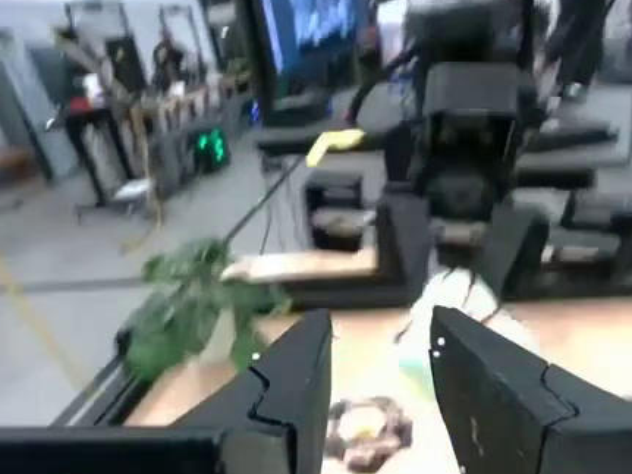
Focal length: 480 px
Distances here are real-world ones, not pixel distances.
1. how far apart pixel column 104, row 206 and pixel column 72, row 203
The distance is about 2.6 ft.
2. Checking: how far is pixel column 122, row 291 from my camera right now?
Looks like 8.9 ft.
3. Which of the two, pixel column 294, row 260 or pixel column 72, row 203, is further from the camera?
That would be pixel column 72, row 203.
4. For the log: distance between pixel column 186, row 24 and pixel column 122, row 291?
That's roughly 10.5 ft.
